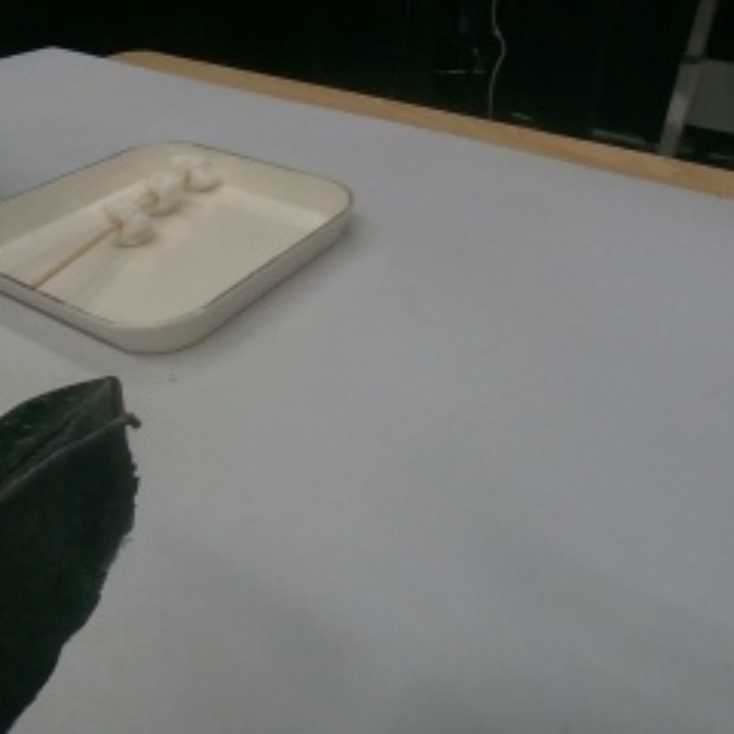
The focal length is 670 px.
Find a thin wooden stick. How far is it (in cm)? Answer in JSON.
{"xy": [111, 227], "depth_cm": 33.9}
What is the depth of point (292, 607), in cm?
17.8
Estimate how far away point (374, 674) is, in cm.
16.4
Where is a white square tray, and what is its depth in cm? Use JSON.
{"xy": [154, 295], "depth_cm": 29.2}
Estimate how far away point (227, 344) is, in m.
0.27
